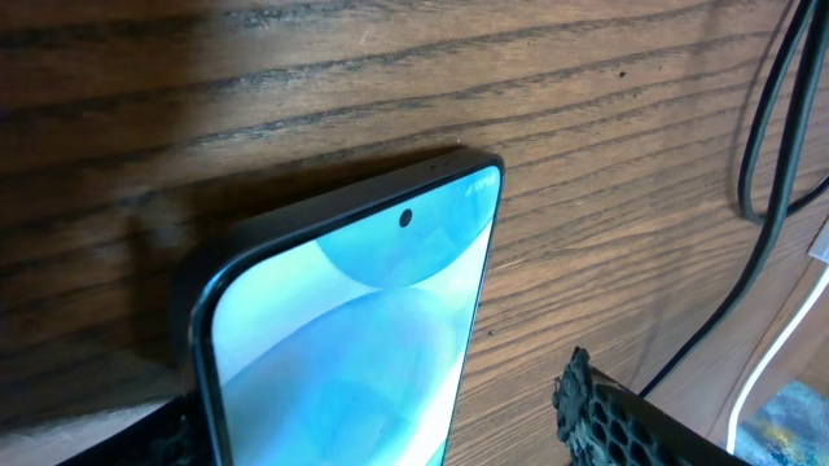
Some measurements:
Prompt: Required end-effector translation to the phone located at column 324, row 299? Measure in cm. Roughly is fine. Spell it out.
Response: Left one centimetre, then up three centimetres, then back one centimetre

